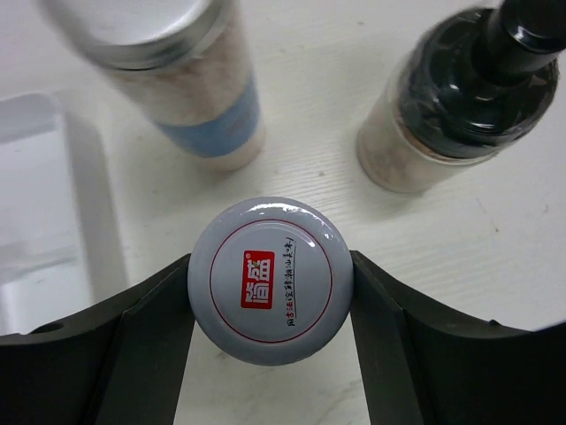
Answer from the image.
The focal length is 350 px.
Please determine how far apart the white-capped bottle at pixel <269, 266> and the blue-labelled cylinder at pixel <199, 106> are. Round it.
Around 7 cm.
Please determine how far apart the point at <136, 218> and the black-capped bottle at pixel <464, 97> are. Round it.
Around 21 cm.
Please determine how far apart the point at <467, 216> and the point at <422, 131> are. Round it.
Around 12 cm.
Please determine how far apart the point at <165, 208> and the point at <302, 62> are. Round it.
Around 14 cm.
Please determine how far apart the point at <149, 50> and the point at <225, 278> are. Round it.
Around 8 cm.
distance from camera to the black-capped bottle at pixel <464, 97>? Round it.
13 cm.
